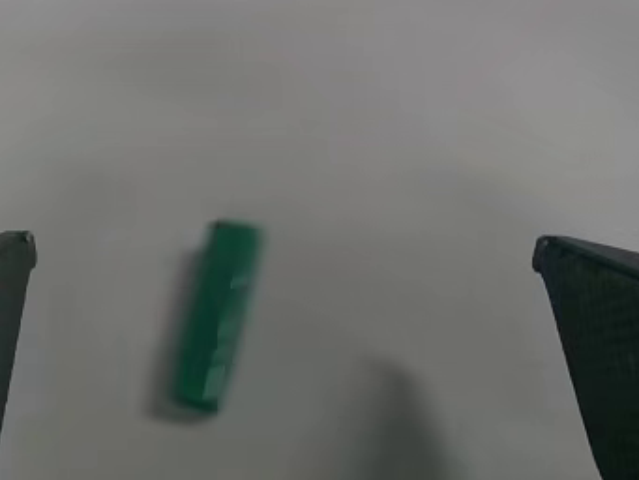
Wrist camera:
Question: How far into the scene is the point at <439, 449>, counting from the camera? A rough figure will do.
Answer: Its depth is about 12 cm.

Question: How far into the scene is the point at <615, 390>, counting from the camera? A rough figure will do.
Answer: Its depth is about 9 cm.

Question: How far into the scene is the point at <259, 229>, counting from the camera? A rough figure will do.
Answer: Its depth is about 14 cm.

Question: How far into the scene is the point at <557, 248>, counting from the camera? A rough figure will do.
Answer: Its depth is about 10 cm.

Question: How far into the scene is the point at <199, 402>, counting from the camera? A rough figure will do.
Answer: Its depth is about 12 cm.

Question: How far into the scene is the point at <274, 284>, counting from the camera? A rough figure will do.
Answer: Its depth is about 13 cm.

